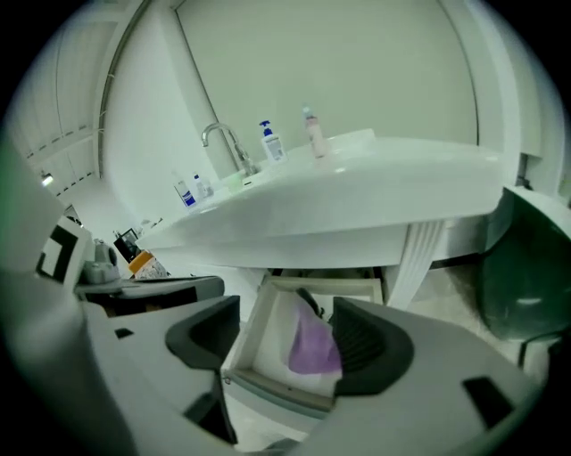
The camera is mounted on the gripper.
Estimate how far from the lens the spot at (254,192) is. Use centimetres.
~10.4 cm
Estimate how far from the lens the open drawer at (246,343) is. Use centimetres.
~21.3 cm
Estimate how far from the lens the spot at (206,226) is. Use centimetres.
~14.9 cm
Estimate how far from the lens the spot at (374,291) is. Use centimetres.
~19.9 cm
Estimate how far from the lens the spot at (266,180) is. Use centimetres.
~47.4 cm
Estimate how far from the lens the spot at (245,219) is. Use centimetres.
~12.2 cm
